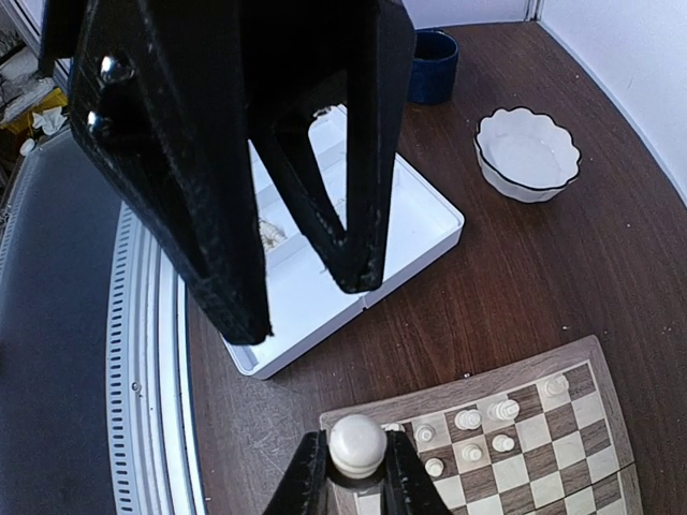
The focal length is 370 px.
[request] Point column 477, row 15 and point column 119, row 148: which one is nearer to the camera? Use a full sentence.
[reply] Measured from the camera, the closer of point column 477, row 15 and point column 119, row 148 is point column 119, row 148.
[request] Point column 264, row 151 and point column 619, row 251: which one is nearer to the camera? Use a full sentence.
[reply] Measured from the camera, the closer of point column 264, row 151 and point column 619, row 251 is point column 264, row 151.
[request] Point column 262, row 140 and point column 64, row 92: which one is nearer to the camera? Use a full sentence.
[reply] Measured from the camera, the closer of point column 262, row 140 and point column 64, row 92 is point column 262, row 140.
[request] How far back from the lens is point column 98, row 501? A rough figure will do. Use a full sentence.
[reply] Point column 98, row 501 appears at a camera distance of 299 mm.
